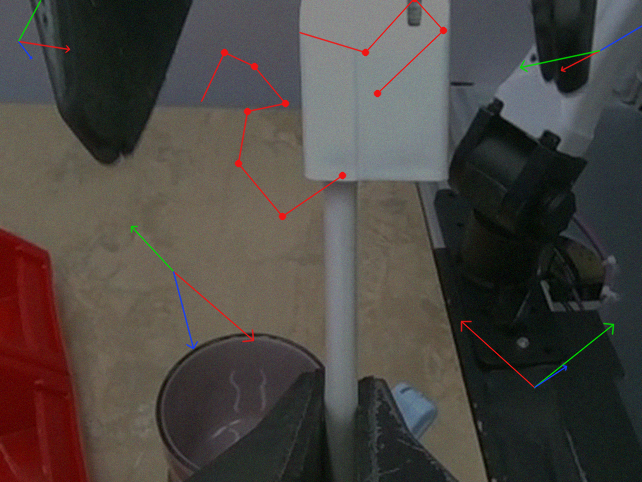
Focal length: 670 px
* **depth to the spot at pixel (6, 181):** 62cm
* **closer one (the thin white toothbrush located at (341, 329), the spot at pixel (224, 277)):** the thin white toothbrush located at (341, 329)
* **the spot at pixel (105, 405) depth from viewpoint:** 46cm
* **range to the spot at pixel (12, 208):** 59cm
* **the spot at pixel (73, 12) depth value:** 10cm
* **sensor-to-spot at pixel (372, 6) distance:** 9cm
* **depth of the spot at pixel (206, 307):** 52cm
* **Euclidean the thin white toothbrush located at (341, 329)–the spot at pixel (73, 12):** 6cm
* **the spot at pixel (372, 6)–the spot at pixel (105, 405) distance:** 42cm
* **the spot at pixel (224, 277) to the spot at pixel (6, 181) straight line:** 23cm
